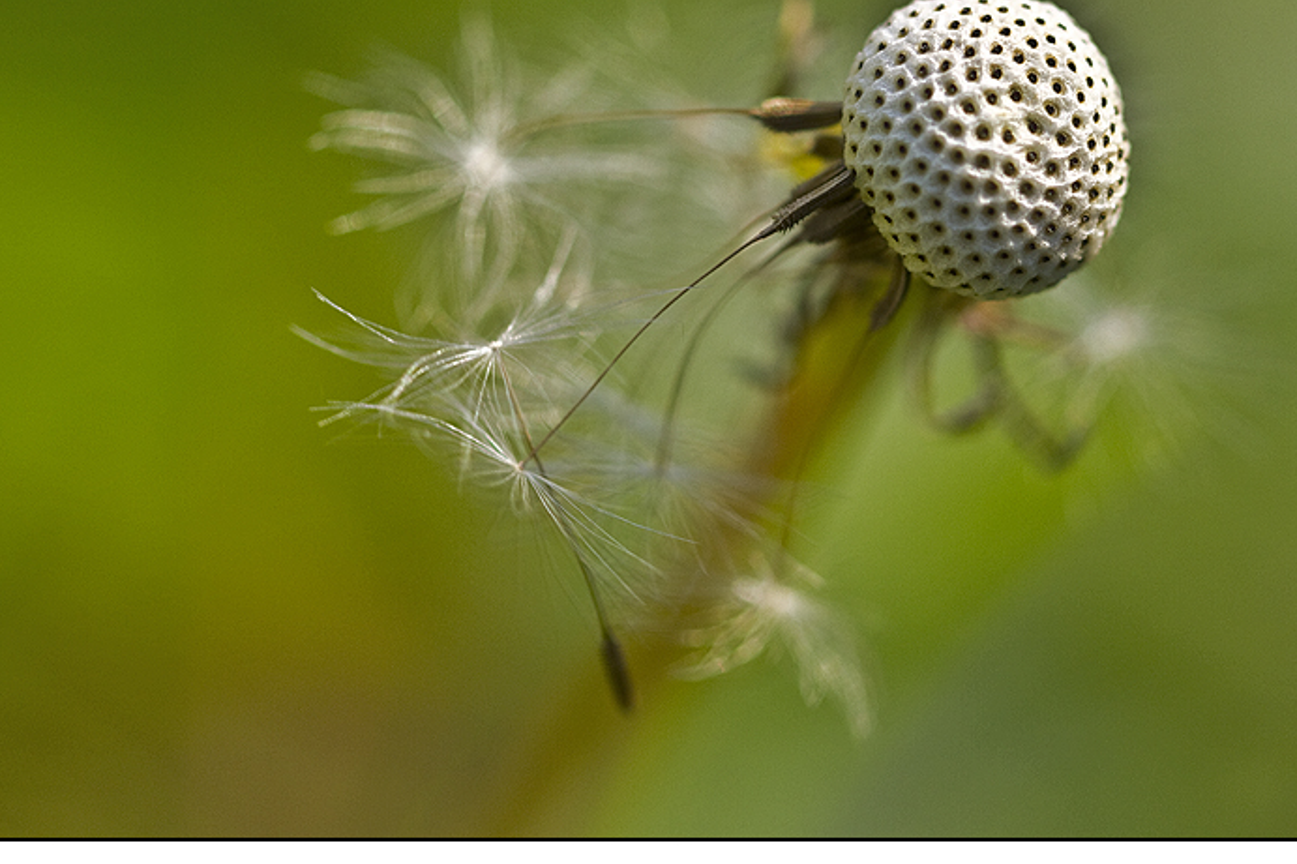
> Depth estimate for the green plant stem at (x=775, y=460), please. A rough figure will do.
7 cm
